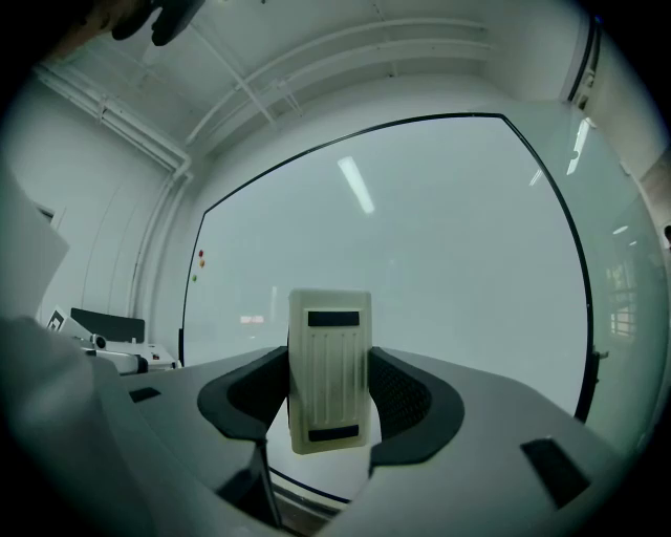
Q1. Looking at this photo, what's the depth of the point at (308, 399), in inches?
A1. The point at (308, 399) sits about 3.0 inches away.

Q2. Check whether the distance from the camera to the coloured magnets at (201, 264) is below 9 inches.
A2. no

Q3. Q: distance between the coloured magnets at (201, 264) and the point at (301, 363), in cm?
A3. Approximately 66.6 centimetres.

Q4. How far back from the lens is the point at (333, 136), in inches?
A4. Estimated at 37.2 inches.

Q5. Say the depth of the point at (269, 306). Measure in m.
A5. Around 0.318 metres.

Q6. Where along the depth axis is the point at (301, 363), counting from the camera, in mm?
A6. It's 82 millimetres away.

